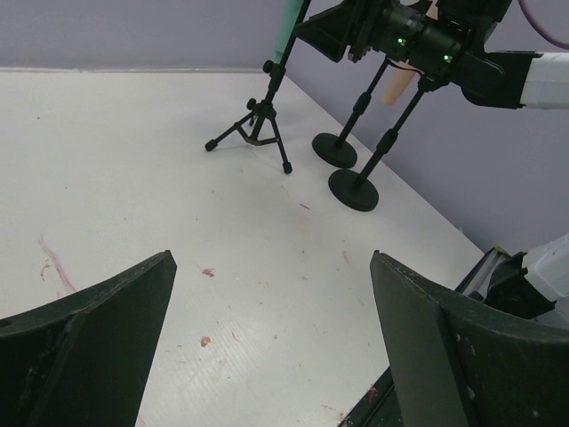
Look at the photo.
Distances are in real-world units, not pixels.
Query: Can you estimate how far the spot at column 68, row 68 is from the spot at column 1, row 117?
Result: About 0.197m.
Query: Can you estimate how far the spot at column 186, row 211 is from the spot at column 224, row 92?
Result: About 0.390m.
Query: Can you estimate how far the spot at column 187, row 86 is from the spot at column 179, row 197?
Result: About 0.339m.
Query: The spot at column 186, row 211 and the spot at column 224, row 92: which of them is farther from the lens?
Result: The spot at column 224, row 92.
